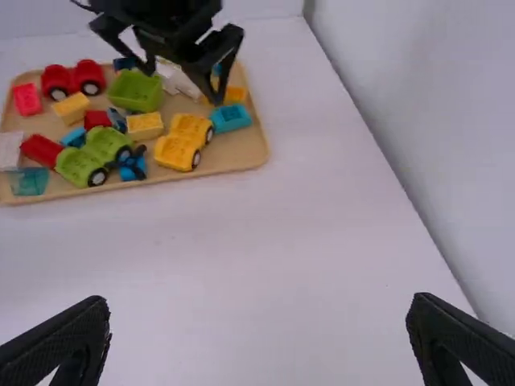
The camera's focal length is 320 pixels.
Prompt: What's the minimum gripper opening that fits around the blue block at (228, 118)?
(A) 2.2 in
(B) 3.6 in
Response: (A)

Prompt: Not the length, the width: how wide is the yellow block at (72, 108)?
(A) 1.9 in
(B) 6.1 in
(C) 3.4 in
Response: (A)

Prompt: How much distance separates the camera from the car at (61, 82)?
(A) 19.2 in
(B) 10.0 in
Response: (A)

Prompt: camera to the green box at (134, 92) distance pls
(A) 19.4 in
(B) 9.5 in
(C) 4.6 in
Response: (A)

